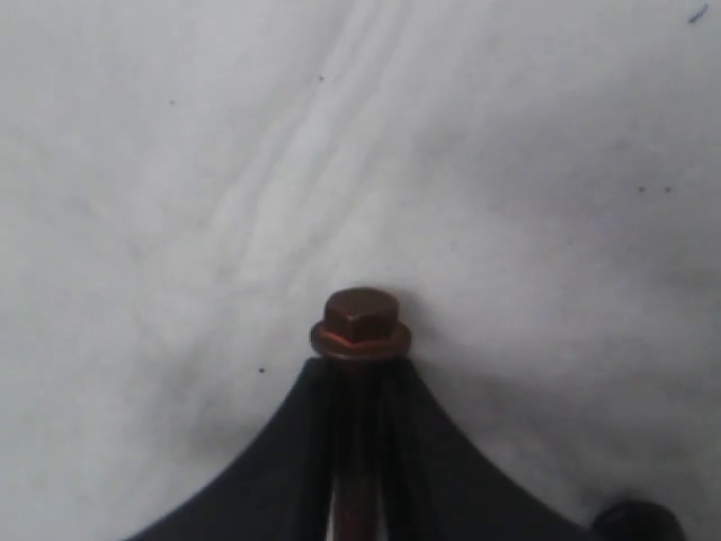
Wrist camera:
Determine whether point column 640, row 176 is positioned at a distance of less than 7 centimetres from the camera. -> no
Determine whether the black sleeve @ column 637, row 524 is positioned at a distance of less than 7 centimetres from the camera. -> no
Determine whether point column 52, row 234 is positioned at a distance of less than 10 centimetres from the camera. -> no
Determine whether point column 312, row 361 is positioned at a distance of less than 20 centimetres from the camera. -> yes
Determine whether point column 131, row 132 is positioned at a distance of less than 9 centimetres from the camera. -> no
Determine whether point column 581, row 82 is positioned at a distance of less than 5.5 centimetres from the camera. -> no
